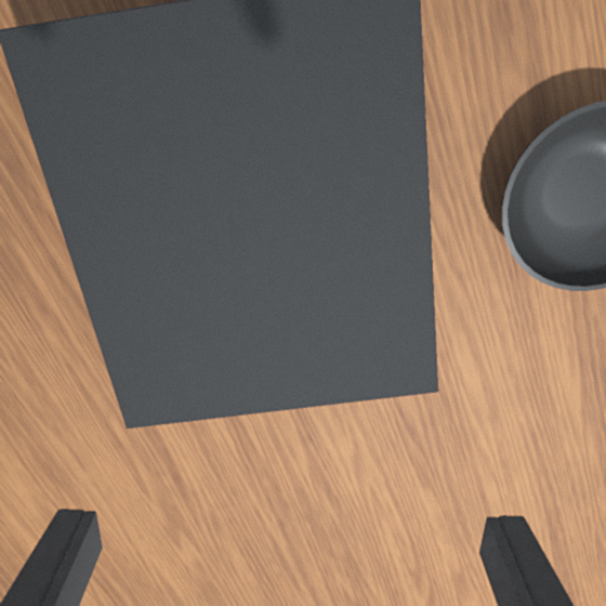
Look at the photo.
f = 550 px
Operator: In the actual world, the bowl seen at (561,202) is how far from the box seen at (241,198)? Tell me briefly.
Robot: Somewhere around 20.1 cm.
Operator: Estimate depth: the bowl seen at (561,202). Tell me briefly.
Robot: Around 34.3 cm.
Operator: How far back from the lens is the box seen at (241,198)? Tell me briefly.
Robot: Close to 27.8 cm.
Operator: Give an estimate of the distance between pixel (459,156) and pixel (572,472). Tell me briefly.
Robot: My estimate is 26.9 cm.
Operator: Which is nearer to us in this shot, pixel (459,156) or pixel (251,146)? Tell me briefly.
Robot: Pixel (251,146) is closer.
